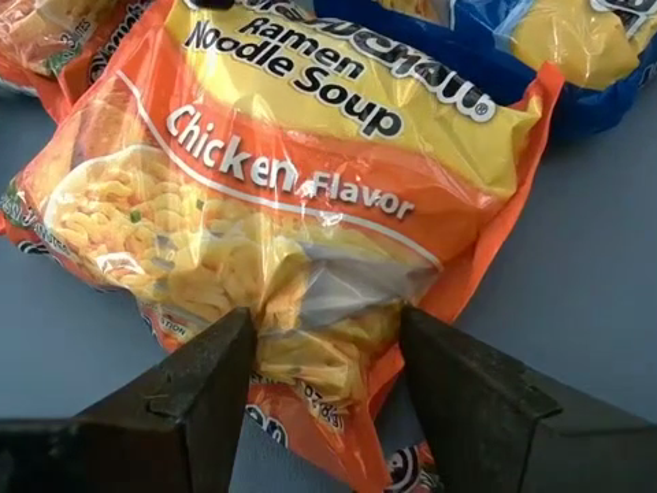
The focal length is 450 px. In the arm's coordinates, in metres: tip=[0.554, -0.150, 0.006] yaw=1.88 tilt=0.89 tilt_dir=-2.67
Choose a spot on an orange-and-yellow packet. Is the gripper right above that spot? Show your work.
Orange-and-yellow packet: pixel (284, 218)
Spot straight below the gripper: (328, 327)
Offset right in the picture ≈ -0.005 m
Offset up in the picture ≈ 0.016 m
Picture right, in the arm's axes = (cos(yaw), sin(yaw)) = (cos(1.88), sin(1.88)) = (-0.304, 0.953)
Picture up, in the arm's axes = (-sin(yaw), cos(yaw)) = (-0.953, -0.304)
Move = offset right × picture right + offset up × picture up = -0.005 × (-0.304, 0.953) + 0.016 × (-0.953, -0.304) = (-0.014, -0.010) m
New position = tip + move = (0.554, -0.150) + (-0.014, -0.010) = (0.540, -0.160) m
Length of the move = √((-0.014)² + (-0.010)²) = 0.017 m
Lined up (within 0.02 m)? 0.017 < 0.02, so yes
